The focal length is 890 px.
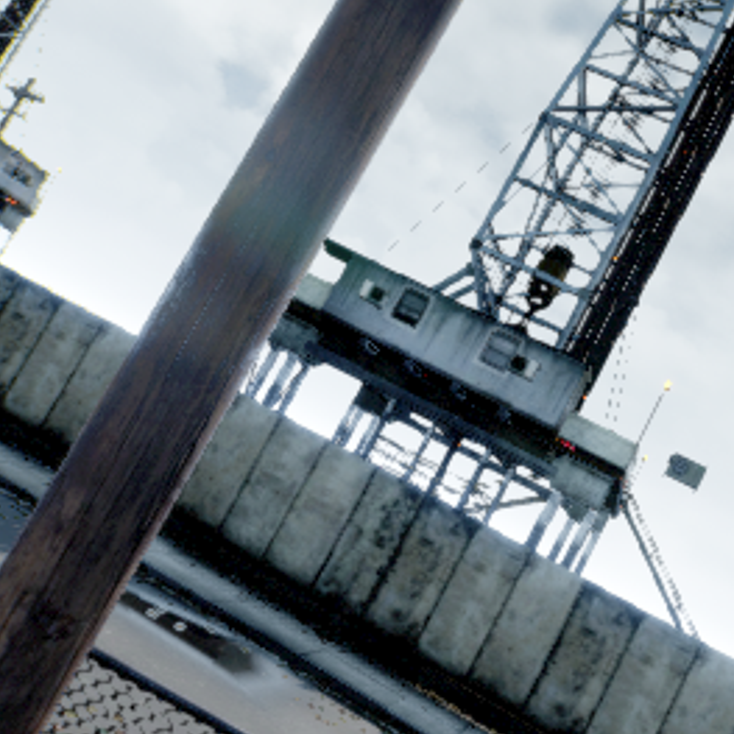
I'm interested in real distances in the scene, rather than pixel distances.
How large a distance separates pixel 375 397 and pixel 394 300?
11166 mm

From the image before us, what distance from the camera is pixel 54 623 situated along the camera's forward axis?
5.40 feet

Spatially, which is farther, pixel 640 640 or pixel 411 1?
pixel 640 640

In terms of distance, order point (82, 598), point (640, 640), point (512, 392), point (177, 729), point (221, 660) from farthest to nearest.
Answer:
point (512, 392)
point (640, 640)
point (221, 660)
point (177, 729)
point (82, 598)

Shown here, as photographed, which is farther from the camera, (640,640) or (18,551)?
(640,640)

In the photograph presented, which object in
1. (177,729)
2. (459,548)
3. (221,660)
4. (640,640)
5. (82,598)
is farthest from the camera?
(459,548)

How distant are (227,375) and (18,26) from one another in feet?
163

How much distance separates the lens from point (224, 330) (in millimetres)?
1699

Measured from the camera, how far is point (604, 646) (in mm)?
16702

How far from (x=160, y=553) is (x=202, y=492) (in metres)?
2.25

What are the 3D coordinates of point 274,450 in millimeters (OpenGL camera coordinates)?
(-1869, -1842, -19464)

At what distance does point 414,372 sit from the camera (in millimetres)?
23448

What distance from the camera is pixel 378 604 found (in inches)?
712

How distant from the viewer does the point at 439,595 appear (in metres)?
17.8

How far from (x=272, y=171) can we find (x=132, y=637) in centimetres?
1204

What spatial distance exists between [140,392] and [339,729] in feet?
41.2

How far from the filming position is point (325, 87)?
68.4 inches

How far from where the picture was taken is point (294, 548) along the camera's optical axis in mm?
18822

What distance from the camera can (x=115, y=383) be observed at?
5.64 feet

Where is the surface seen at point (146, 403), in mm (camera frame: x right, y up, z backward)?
(-388, -70, -1676)

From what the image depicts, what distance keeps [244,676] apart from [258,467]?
659cm

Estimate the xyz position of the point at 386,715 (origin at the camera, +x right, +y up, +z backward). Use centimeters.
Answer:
(38, -579, -1460)

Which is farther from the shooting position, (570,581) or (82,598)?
(570,581)
